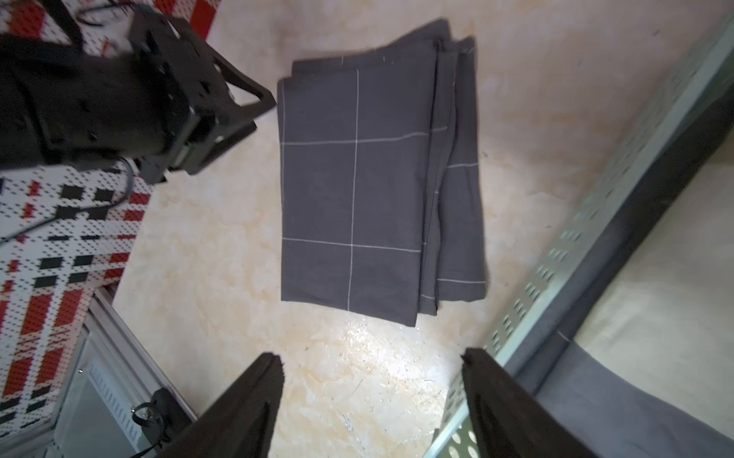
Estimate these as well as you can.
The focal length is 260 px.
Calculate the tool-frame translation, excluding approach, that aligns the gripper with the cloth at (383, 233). right: 0.6 in, down: 1.0 in
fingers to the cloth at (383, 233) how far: 6.1 in
